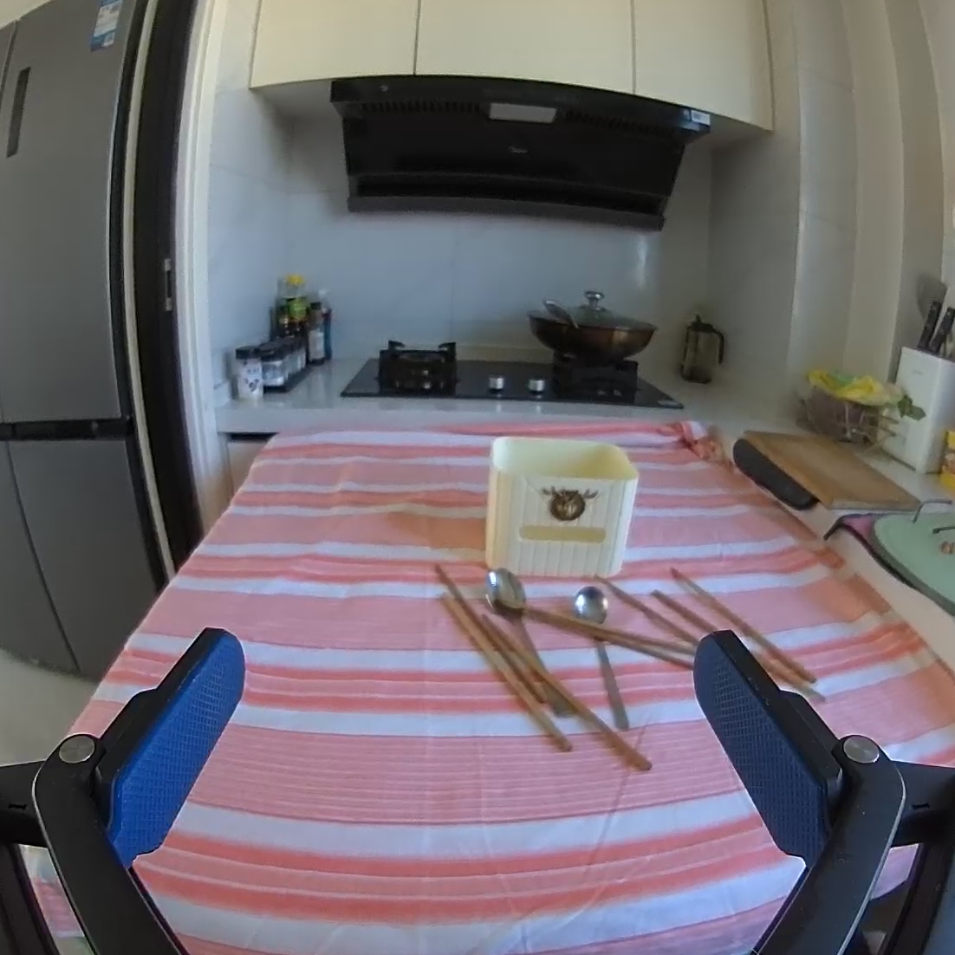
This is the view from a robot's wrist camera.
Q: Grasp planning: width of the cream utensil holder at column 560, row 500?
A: 160mm
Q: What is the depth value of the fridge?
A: 1008mm
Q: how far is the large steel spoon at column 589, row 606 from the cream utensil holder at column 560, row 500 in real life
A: 117mm
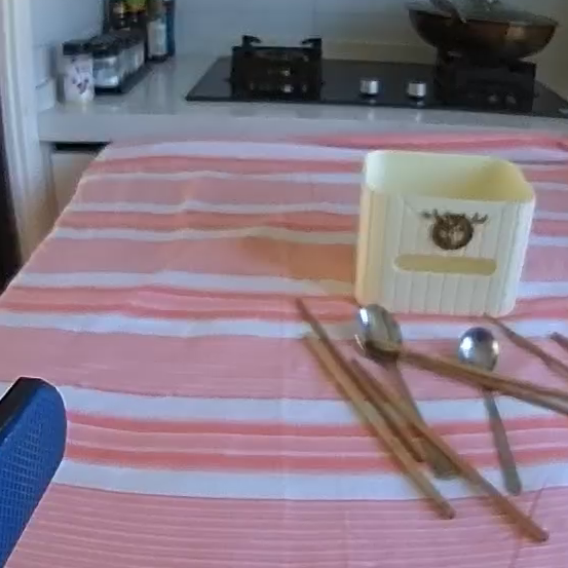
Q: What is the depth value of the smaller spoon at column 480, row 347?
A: 539mm
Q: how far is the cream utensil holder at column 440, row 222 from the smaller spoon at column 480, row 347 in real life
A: 119mm
